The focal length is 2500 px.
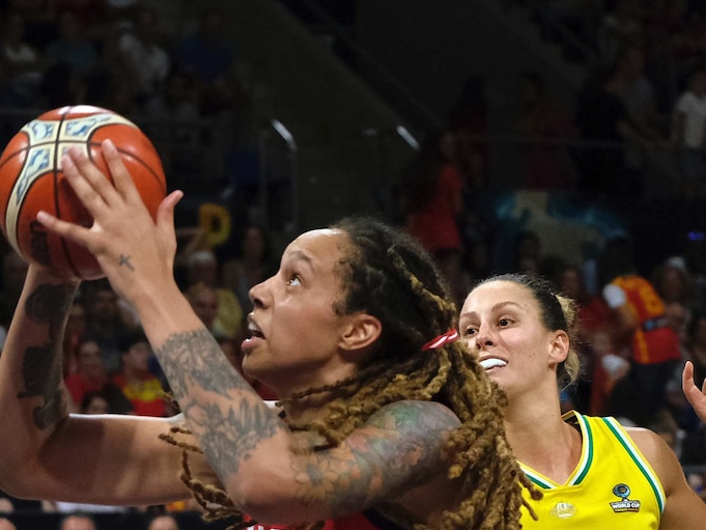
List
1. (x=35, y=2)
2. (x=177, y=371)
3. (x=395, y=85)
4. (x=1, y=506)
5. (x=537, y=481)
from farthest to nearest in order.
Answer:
(x=395, y=85), (x=35, y=2), (x=1, y=506), (x=537, y=481), (x=177, y=371)

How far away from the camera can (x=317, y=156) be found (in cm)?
2045

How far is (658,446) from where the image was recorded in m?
6.67

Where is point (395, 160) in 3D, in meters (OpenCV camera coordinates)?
(0.34, -0.83, 19.70)

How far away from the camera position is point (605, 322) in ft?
53.1

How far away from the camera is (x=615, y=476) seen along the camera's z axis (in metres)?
6.45

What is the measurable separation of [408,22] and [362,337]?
1899 cm

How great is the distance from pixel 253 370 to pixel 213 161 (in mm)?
13351

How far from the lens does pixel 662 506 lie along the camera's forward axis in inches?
254

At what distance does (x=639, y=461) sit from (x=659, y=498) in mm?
144

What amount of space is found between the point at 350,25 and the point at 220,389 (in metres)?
20.5

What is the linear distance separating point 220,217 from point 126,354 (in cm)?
307

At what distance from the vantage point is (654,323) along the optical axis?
1574 cm

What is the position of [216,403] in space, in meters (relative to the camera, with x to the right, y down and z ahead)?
(-0.23, 0.23, 4.12)

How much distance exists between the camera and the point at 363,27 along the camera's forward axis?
24299mm

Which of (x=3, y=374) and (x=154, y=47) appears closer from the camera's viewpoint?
(x=3, y=374)

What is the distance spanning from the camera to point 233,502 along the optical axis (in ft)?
14.7

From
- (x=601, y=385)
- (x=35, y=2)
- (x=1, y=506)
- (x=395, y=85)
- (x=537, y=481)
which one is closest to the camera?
(x=537, y=481)

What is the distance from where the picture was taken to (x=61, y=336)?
484 cm

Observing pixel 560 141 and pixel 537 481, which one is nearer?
pixel 537 481

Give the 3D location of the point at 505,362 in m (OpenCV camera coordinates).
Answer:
(0.40, 0.26, 6.59)

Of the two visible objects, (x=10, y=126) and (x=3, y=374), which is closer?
(x=3, y=374)

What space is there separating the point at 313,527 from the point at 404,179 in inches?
519
